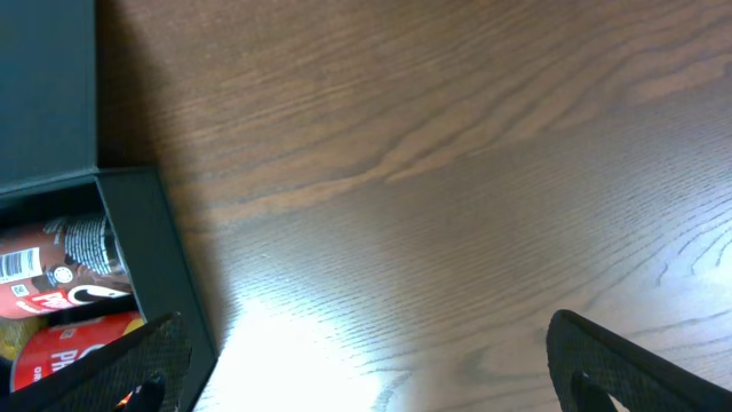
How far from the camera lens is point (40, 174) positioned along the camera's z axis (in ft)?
0.726

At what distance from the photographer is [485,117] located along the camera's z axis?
322 millimetres

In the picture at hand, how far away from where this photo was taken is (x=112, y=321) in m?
0.274

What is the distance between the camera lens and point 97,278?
24.4 centimetres

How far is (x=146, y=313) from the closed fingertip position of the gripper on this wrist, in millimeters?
209

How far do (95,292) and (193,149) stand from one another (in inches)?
4.96

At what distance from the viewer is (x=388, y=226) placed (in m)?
0.329

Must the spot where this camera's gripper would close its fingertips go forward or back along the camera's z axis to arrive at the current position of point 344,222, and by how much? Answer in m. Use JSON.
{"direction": "forward", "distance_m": 0.230}

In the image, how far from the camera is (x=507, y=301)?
0.350m

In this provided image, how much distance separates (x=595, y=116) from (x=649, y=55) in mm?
70

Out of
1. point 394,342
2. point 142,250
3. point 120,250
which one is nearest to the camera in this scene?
point 120,250

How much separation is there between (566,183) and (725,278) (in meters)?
0.201

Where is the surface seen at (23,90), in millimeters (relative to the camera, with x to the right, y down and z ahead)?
(-220, -73, 239)

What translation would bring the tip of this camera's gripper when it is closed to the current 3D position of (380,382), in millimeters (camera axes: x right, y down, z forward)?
(17, 135, 256)

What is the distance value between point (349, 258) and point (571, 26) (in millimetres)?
278

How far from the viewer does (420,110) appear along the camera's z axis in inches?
12.44

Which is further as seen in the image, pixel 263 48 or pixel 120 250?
pixel 263 48

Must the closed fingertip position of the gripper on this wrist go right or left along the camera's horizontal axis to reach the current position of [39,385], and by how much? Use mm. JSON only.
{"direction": "left", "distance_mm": 52}

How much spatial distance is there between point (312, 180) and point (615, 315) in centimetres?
32.3

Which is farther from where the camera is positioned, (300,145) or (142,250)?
(300,145)

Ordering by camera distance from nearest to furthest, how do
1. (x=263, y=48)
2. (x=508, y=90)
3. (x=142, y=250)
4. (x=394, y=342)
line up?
1. (x=142, y=250)
2. (x=263, y=48)
3. (x=508, y=90)
4. (x=394, y=342)

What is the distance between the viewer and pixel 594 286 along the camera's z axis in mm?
356

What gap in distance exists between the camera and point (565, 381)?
8.7cm

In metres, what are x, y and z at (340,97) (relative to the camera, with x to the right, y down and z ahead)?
(-0.018, -0.088, 0.309)

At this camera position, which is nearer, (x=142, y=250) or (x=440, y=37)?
(x=142, y=250)

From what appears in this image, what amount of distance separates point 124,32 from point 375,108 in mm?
206

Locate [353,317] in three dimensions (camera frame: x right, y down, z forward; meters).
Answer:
(-0.008, 0.104, 0.339)
